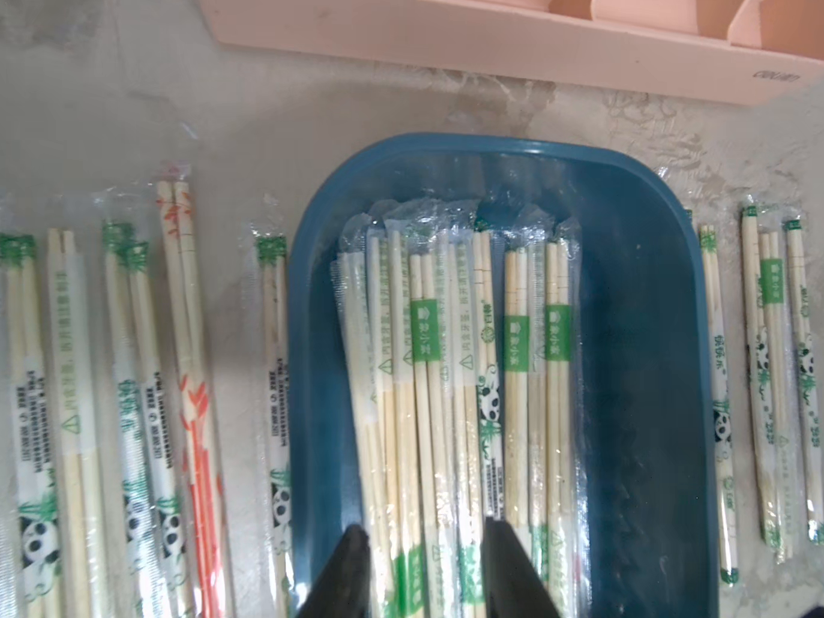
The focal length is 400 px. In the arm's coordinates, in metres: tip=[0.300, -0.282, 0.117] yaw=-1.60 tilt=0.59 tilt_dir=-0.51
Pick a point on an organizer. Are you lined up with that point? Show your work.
Organizer: pixel (805, 13)
Spot straight below the gripper: (377, 454)
Error right in the picture ~ 0.245 m
Error up in the picture ~ 0.220 m
Picture right, in the arm's axes = (cos(yaw), sin(yaw)) = (cos(-1.60), sin(-1.60)) = (-0.029, -1.000)
Picture up, in the arm's axes = (-sin(yaw), cos(yaw)) = (1.000, -0.029)
Move = error right * picture right + error up * picture up = 0.245 * (-0.029, -1.000) + 0.220 * (1.000, -0.029) = (0.213, -0.251) m
New position = tip + move = (0.300, -0.282) + (0.213, -0.251) = (0.513, -0.533) m
Distance to move = sqrt(0.213**2 + (-0.251)**2) = 0.329 m
Lined up (within 0.02 m)? 0.329 >= 0.02, so no
